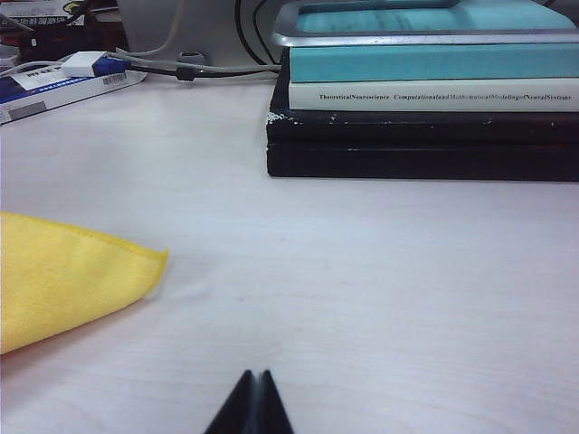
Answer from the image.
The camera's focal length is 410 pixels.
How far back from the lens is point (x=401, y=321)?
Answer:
9.5 in
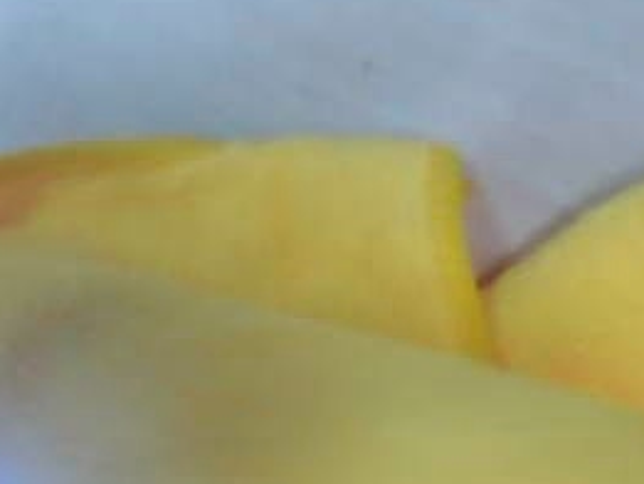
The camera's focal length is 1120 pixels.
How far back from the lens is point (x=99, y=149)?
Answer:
8.1 in
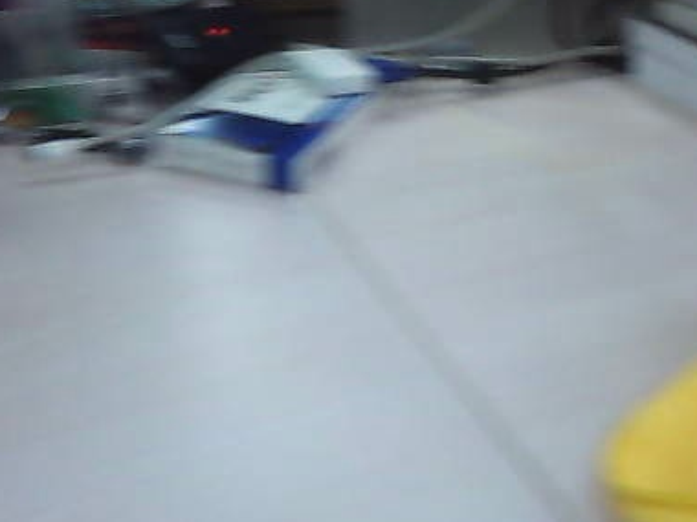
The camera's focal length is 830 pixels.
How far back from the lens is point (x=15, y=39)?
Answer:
22.2 in
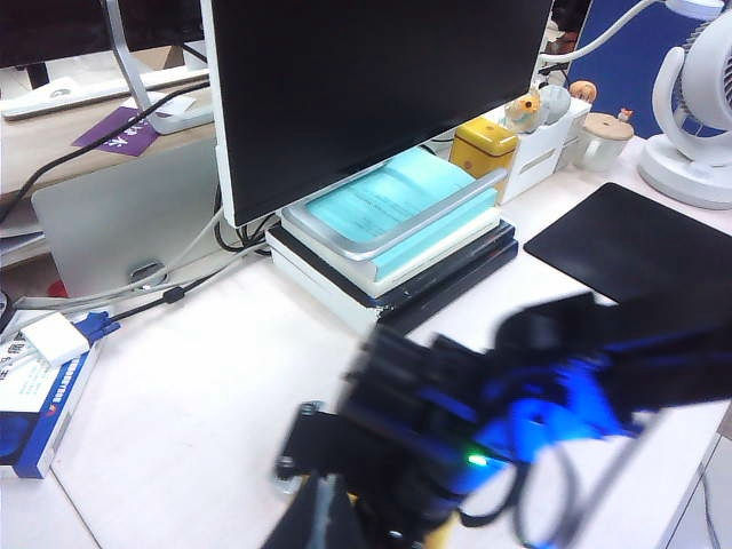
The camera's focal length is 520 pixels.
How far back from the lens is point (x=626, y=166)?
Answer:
40.8 in
